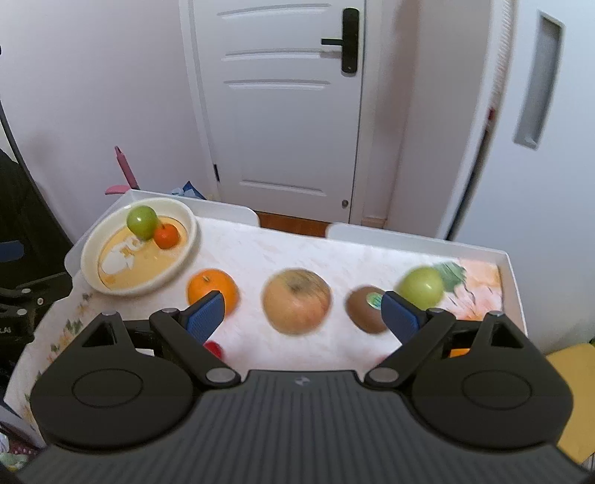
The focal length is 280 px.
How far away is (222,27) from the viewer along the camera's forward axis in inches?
37.48

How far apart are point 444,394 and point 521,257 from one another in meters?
0.54

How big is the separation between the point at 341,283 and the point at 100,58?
1041 mm

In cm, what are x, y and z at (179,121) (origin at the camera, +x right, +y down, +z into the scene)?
(-58.4, -52.5, 118.3)

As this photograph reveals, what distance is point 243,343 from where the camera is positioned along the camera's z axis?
0.29 m

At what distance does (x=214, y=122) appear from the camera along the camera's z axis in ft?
4.25

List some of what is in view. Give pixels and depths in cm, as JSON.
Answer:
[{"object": "white bowl", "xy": [89, 260], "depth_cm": 34.4}, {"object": "small tangerine", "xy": [166, 235], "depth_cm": 37.9}, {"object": "table", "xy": [242, 242], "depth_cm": 40.7}, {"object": "green apple", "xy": [142, 222], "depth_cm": 37.8}, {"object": "kiwi", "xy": [362, 309], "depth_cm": 28.8}, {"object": "large yellowish apple", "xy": [296, 301], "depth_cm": 26.3}]

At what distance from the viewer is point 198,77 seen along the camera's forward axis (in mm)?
1137

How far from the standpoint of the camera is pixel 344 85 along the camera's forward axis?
1.03 meters

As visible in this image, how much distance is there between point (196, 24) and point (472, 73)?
4.000ft

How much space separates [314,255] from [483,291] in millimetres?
253

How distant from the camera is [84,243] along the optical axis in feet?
1.19

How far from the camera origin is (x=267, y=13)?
0.88 m

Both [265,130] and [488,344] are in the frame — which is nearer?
[488,344]

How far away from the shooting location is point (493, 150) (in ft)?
1.02

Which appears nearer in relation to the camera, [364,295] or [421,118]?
[364,295]

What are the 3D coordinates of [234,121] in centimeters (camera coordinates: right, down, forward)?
(-32.6, -53.7, 127.2)

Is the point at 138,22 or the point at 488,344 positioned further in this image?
the point at 138,22
